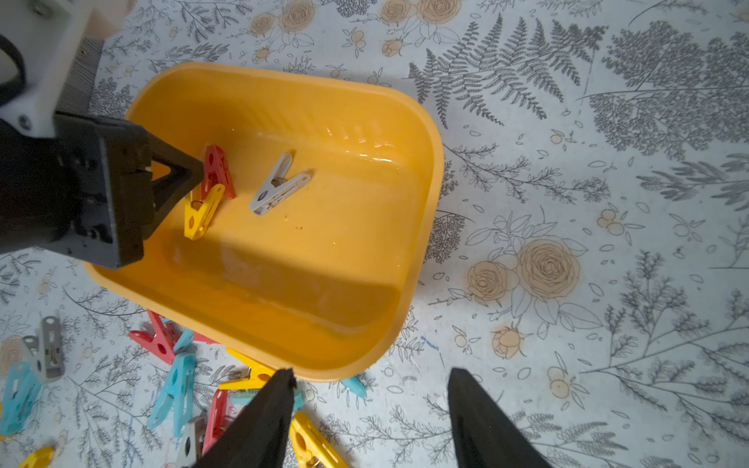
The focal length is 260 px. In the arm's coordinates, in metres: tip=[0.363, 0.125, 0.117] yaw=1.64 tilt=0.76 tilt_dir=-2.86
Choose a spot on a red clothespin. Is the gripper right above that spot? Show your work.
Red clothespin: pixel (160, 343)
Spot straight below the gripper: (399, 348)
Offset right in the image ≈ -0.200 m
Offset up in the image ≈ -0.002 m
Image right, in the arm's axes = (cos(yaw), sin(yaw)) = (cos(1.64), sin(1.64)) = (-0.069, 0.998)
Image up, in the arm's axes = (-sin(yaw), cos(yaw)) = (-0.998, -0.069)
Move = offset right × image right + offset up × image up = -0.200 × (-0.069, 0.998) + (-0.002) × (-0.998, -0.069) = (0.016, -0.199) m
Target = tip + move = (0.363, 0.125) + (0.016, -0.199) = (0.379, -0.074) m
Distance to move = √(0.016² + (-0.199)²) = 0.200 m
Lined up (within 0.02 m)? 0.200 ≥ 0.02, so no
